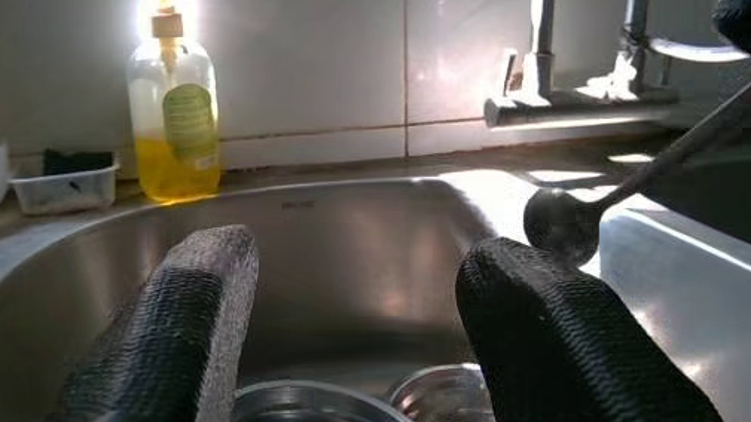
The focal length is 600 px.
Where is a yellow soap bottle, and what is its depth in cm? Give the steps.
Position in the image: (173, 101)
Edge pixels: (130, 86), (214, 80)
Size in pixels = √((214 - 130)² + (86 - 80)²) = 84 px
Physical size ≈ 6.8 cm
Depth = focal length × physical size / size in pixels = 600 × 6.8 / 84 = 48.6 cm
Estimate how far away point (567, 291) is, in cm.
7.4
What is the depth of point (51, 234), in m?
0.44
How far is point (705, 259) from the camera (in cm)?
36.2
